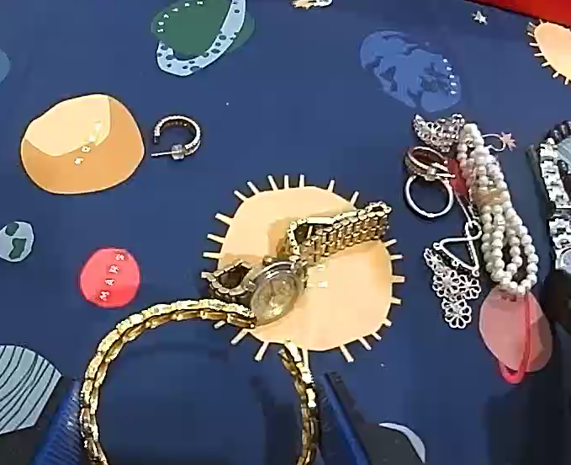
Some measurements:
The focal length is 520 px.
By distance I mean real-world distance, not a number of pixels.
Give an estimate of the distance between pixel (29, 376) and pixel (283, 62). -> 0.16 meters
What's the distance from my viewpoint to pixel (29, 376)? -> 0.14 meters
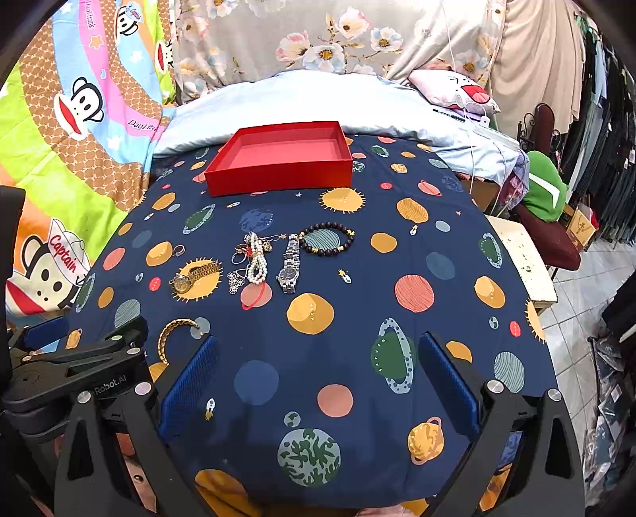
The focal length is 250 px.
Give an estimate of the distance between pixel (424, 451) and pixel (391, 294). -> 0.17 meters
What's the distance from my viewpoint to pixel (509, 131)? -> 0.87 meters
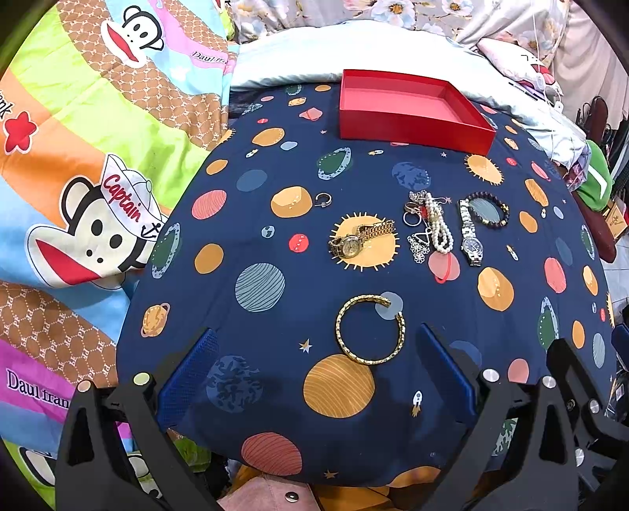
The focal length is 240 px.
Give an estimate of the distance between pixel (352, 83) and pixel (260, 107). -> 0.21 meters
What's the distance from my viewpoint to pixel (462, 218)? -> 0.23 meters
